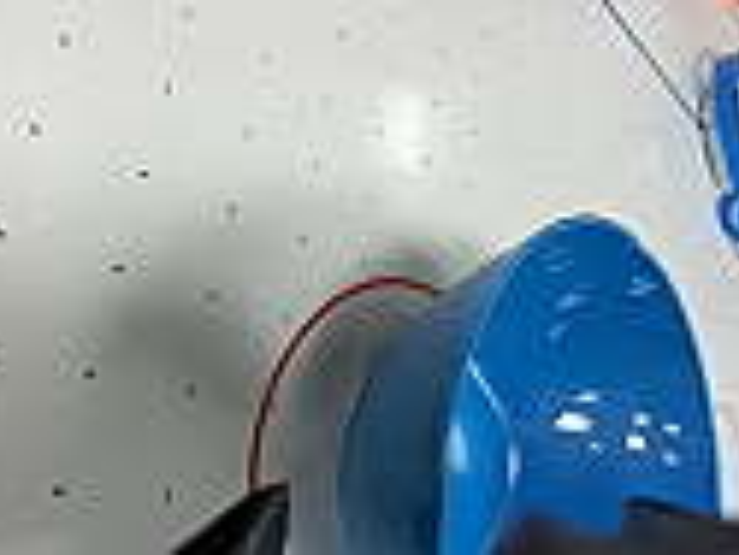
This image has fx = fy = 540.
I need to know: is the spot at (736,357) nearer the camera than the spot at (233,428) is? No.
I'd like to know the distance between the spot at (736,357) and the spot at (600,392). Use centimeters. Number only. 32.9
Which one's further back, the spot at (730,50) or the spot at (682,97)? spot at (730,50)
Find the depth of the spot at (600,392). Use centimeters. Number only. 20.6
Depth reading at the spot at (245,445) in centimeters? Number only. 14.3
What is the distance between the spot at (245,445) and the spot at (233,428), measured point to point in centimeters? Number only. 0.6
